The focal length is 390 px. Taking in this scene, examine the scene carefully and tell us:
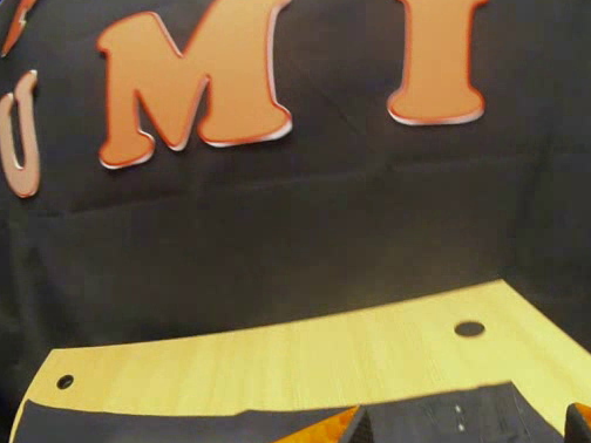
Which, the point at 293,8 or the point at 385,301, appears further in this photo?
the point at 385,301

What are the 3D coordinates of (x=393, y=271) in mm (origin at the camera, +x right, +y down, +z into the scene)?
(181, 106, 677)

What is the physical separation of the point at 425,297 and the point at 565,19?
70.2 centimetres

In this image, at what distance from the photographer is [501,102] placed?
22.00 inches

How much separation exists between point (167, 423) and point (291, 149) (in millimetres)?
509

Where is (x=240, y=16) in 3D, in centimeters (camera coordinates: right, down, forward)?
(-12.2, -34.2, 50.1)

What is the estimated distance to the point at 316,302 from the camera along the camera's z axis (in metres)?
0.695

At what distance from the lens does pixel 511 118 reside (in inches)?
22.40

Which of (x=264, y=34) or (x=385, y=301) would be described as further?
(x=385, y=301)

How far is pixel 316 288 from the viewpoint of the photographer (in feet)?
2.246

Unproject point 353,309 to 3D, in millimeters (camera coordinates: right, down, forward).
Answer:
(106, 193, 705)

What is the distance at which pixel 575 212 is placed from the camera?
0.629 m

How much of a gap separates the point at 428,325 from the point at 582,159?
0.495 meters

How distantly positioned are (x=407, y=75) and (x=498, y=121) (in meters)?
0.193

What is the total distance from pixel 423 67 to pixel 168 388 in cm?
73.8

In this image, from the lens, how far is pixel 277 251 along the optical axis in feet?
2.156

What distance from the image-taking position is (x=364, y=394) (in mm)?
481

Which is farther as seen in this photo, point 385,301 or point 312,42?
point 385,301

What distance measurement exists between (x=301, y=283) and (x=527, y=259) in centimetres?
47.5

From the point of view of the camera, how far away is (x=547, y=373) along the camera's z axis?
414 mm

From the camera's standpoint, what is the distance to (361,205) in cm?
62.9
